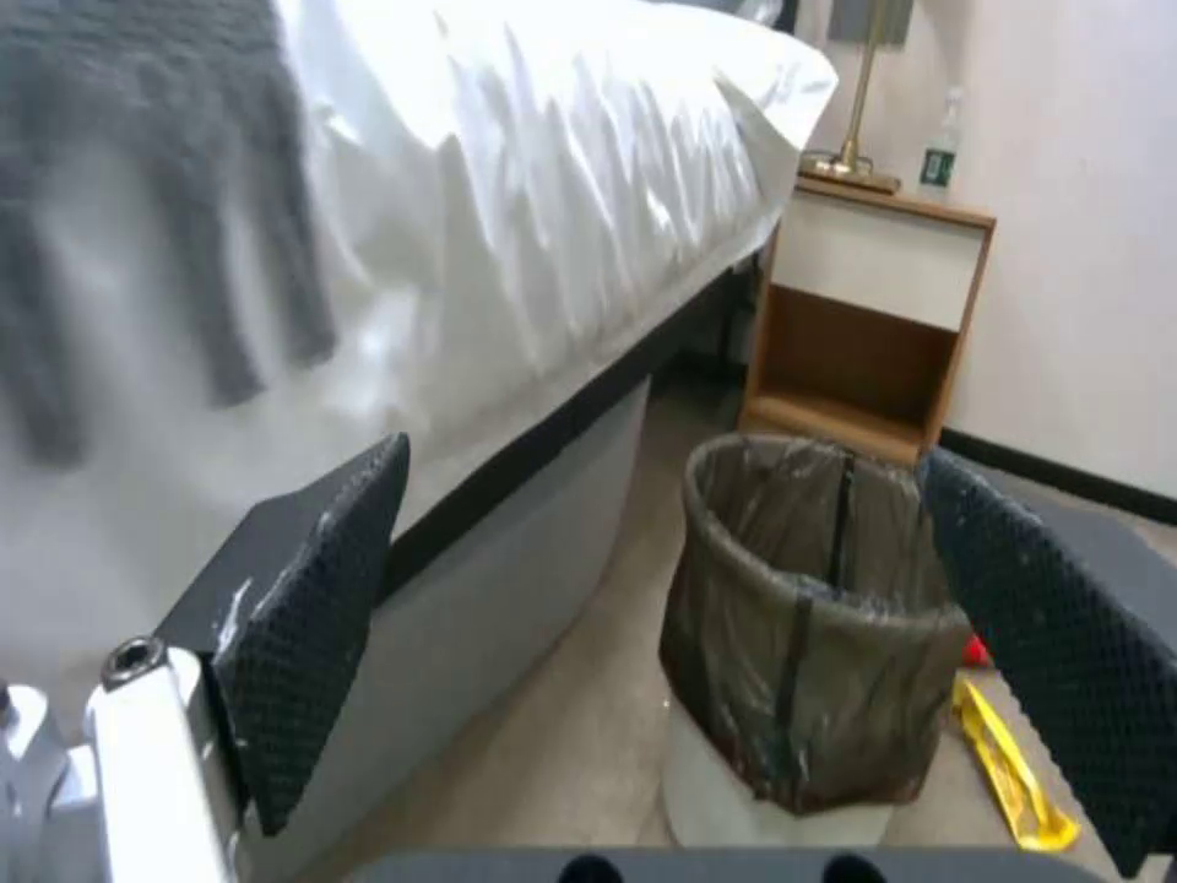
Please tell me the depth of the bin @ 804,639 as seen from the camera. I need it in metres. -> 0.395 m.
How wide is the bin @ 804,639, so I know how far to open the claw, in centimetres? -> 21.1 cm.
